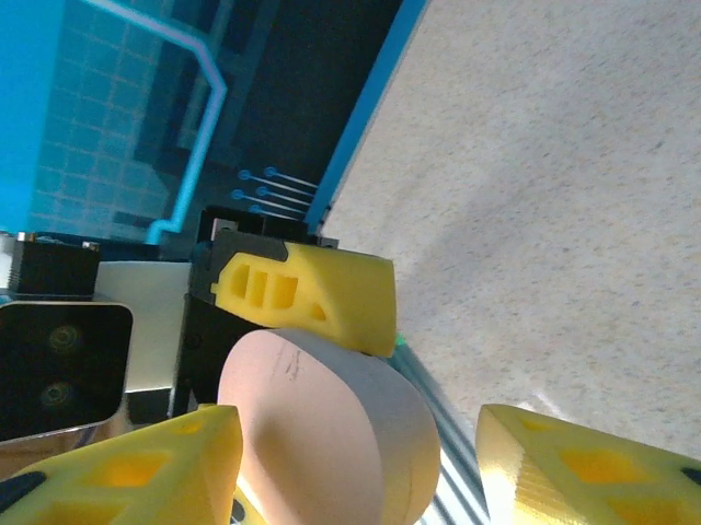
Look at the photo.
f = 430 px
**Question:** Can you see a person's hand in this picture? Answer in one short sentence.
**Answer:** No, there is no hand in view.

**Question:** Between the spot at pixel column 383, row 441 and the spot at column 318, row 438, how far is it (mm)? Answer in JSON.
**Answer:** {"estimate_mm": 15}

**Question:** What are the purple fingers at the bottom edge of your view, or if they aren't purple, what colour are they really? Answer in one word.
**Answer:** Yellow

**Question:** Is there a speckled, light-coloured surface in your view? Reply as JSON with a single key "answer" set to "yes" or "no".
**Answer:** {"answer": "yes"}

